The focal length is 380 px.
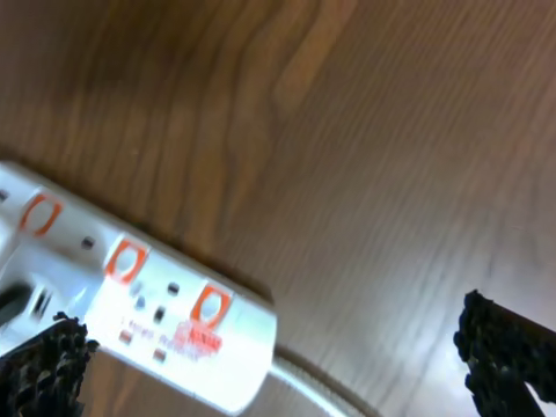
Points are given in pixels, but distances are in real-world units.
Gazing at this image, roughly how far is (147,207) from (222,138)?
63 mm

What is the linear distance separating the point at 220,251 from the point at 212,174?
0.157 feet

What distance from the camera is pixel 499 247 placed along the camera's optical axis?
236 millimetres

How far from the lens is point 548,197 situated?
0.761ft

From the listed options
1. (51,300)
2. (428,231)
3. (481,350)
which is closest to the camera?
(481,350)

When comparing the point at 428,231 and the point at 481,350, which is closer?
the point at 481,350

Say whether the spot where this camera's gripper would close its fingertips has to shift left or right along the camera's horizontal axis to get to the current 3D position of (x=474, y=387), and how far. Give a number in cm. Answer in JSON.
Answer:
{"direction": "right", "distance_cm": 5.1}

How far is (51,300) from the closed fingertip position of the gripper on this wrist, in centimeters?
12.8

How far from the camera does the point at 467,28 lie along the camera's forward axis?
216 millimetres

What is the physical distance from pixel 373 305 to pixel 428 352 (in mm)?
48

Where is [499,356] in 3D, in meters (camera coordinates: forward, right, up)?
(0.080, 0.046, -0.031)

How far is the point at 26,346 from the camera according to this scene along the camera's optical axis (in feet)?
0.245

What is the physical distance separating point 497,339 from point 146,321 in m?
0.180

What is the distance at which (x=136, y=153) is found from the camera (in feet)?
0.726

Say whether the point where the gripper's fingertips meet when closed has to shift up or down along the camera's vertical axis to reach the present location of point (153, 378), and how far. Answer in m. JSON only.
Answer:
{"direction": "down", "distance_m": 0.077}

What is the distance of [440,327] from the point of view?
24.2 cm

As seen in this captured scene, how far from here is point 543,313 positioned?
0.798 ft

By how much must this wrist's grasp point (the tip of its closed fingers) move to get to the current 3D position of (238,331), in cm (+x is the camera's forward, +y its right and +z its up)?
(11.5, -1.7, -3.5)

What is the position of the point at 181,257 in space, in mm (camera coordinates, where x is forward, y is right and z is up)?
(222, -58, -29)

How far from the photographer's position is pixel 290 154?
224 mm

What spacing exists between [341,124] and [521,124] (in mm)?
105

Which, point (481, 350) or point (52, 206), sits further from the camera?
point (52, 206)

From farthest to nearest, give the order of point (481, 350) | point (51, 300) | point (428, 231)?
point (428, 231), point (51, 300), point (481, 350)

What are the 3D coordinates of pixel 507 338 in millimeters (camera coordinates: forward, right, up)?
(77, 46, -26)

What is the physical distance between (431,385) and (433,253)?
8.8 cm

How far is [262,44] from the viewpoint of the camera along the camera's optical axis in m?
0.214

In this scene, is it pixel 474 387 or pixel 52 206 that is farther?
pixel 52 206
